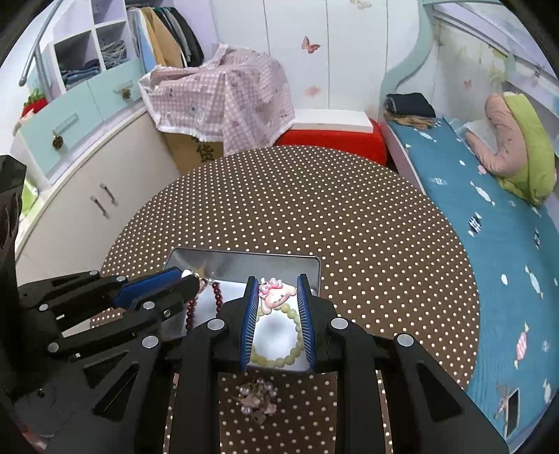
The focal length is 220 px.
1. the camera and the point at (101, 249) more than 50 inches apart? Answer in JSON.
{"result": false}
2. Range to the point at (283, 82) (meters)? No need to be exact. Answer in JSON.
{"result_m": 1.13}
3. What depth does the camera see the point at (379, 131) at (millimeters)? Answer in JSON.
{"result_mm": 1205}
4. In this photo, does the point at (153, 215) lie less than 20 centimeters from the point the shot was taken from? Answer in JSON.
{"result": false}
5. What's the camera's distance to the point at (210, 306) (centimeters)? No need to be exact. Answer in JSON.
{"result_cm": 22}
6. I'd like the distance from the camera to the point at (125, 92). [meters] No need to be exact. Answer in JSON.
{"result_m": 0.69}
